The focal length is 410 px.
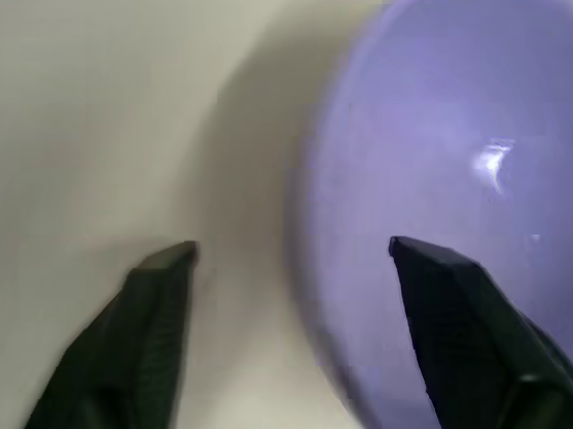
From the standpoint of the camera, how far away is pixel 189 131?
109mm

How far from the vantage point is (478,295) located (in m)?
0.069

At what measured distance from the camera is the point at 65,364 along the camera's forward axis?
0.060 metres

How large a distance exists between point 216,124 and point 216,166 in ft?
0.038

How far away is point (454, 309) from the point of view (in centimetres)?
7.2

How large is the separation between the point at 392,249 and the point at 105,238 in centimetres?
6.9

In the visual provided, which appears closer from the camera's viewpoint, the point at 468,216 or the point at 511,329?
the point at 511,329

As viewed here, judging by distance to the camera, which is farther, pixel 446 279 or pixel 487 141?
pixel 487 141

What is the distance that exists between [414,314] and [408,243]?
0.016 meters

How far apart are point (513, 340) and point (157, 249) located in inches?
3.07

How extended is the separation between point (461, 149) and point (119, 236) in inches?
4.43

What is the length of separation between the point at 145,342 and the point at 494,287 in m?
0.059

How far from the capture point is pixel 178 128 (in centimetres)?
10.8

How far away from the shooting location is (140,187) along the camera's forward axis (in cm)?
10.2

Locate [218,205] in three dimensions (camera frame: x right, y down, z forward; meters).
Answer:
(-0.018, -0.002, 0.107)

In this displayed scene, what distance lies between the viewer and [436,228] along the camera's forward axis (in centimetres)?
13.6

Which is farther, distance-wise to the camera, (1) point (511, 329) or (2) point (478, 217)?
(2) point (478, 217)

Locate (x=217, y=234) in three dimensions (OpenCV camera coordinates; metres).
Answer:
(-0.018, 0.005, 0.105)

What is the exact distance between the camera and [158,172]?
104 millimetres

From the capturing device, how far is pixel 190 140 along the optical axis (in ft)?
0.356

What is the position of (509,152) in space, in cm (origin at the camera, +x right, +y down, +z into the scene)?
(8.1, -2.2, 14.8)
